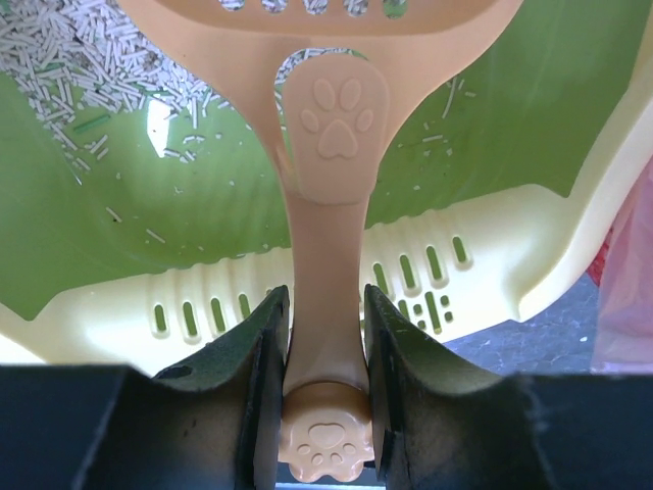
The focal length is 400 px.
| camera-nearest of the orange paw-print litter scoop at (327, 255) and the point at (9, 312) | orange paw-print litter scoop at (327, 255) |
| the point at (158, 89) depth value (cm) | 19 |
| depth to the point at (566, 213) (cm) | 15 |
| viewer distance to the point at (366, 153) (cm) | 10 |
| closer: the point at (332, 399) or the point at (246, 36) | point at (246, 36) |
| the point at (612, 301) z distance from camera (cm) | 16 |
